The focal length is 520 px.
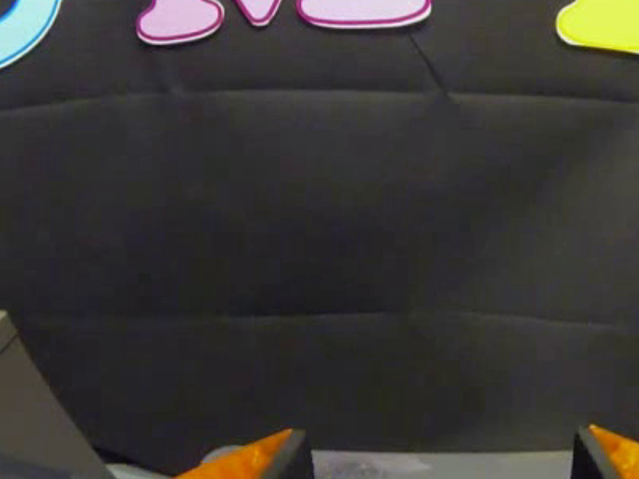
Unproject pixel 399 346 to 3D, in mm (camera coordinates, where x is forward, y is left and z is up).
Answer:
(356, -54, -87)

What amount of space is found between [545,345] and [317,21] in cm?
30.2

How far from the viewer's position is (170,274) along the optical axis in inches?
12.71

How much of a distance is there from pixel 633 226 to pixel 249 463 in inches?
11.76

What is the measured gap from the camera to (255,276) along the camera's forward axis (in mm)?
322

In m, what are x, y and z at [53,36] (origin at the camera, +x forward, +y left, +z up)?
(0.233, 0.154, 0.121)

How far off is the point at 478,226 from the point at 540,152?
2.51 inches

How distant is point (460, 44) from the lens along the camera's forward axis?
0.792 feet

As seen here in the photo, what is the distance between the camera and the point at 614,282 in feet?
1.06

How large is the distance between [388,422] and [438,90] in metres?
0.30

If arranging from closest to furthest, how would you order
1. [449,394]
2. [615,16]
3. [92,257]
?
[615,16], [92,257], [449,394]

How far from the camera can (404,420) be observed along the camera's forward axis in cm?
40.5

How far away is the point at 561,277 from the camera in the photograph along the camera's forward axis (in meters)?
0.32

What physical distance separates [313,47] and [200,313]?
0.676 feet

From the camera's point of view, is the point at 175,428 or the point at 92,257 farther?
the point at 175,428

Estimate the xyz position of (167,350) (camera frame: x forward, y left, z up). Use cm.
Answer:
(36.3, 11.6, -9.1)

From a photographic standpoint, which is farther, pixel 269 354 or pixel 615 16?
pixel 269 354

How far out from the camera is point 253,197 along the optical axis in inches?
11.45

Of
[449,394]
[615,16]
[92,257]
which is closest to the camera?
[615,16]

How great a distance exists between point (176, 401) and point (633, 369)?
0.39 metres

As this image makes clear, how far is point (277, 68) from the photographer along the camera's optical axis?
0.820ft

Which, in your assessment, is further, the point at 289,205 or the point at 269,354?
the point at 269,354

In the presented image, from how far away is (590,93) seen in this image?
25.4 centimetres
